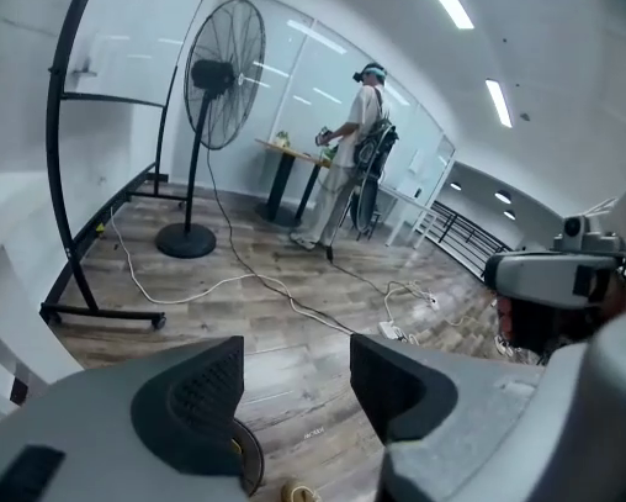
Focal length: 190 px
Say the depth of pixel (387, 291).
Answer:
~1.65 m.
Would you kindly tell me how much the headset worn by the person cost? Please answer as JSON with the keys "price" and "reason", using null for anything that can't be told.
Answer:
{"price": null, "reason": "The photo doesn't show what the headset cost."}
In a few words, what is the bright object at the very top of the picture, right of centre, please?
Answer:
A ceiling light.
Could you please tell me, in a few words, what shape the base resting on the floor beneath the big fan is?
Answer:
Round, like a disc.
